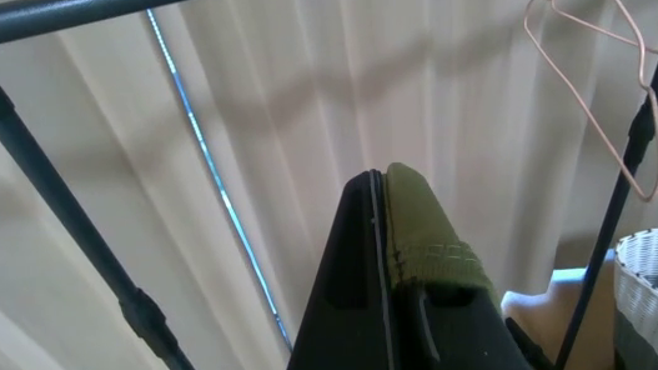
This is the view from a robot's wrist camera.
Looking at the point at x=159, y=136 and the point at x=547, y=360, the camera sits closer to the point at x=159, y=136.
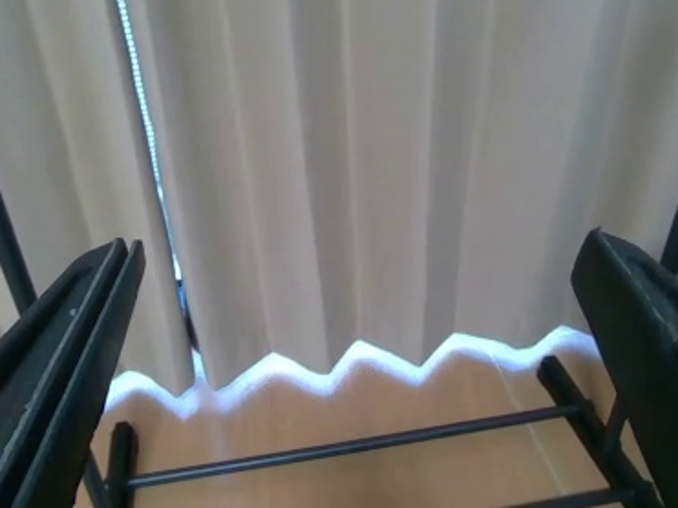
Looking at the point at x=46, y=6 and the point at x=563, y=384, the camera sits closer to the point at x=46, y=6.
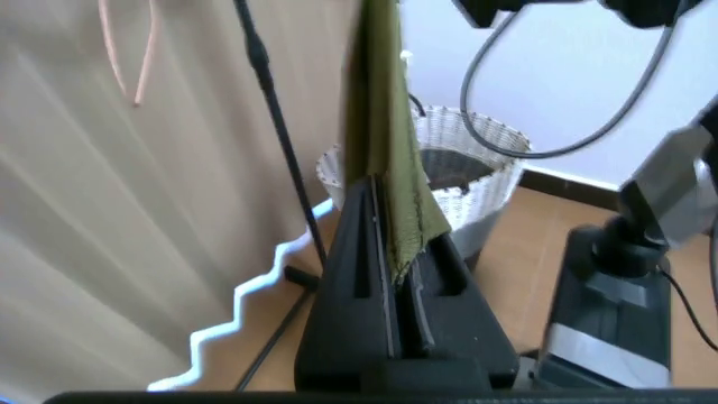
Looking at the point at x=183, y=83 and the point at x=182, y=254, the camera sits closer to the point at x=183, y=83.
